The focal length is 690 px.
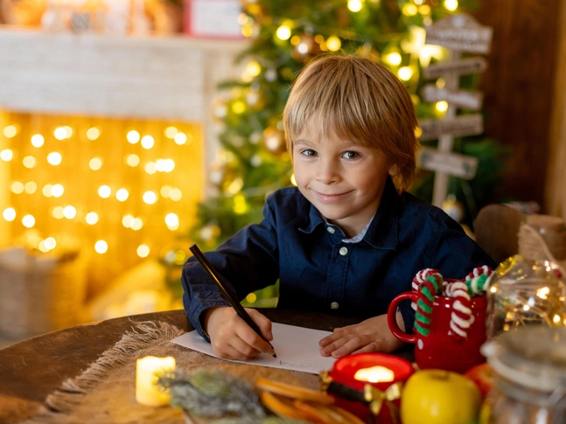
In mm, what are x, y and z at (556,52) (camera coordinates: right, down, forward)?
(1040, -608, 2641)

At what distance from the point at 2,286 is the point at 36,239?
0.88 ft

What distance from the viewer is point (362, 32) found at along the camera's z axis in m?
2.21

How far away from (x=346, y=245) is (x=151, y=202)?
225cm

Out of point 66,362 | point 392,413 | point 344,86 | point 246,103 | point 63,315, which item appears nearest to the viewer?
point 392,413

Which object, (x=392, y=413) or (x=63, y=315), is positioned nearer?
(x=392, y=413)

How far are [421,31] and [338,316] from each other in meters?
1.46

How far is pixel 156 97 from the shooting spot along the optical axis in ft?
9.32

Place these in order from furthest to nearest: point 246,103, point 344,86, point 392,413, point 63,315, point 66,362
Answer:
point 63,315 → point 246,103 → point 344,86 → point 66,362 → point 392,413

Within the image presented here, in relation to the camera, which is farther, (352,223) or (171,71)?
(171,71)

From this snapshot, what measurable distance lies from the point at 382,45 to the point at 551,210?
0.81 meters

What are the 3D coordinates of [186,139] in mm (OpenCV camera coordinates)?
(-449, -339, 3236)

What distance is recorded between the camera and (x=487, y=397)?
0.72m

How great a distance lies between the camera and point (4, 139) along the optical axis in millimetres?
3231

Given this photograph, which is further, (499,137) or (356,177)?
(499,137)

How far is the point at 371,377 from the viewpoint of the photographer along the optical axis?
78 centimetres

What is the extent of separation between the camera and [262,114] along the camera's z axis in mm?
2394

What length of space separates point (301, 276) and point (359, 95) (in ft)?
1.12

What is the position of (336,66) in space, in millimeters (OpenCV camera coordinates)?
(88, -240, 1148)

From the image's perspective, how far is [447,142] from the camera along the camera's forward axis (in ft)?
7.30

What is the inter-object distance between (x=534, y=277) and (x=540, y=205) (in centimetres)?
221

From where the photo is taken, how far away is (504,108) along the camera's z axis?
9.23 ft

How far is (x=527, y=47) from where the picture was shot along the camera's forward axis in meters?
2.76
